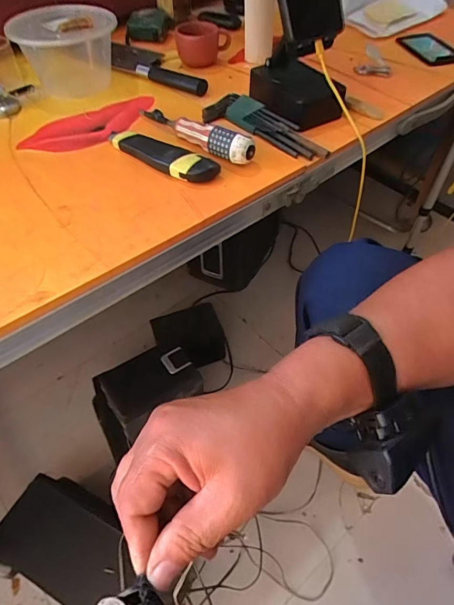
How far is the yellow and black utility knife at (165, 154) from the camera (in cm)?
46.0
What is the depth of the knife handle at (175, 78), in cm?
58.5
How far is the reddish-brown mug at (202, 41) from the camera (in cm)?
62.9
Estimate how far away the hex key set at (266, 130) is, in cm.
50.4
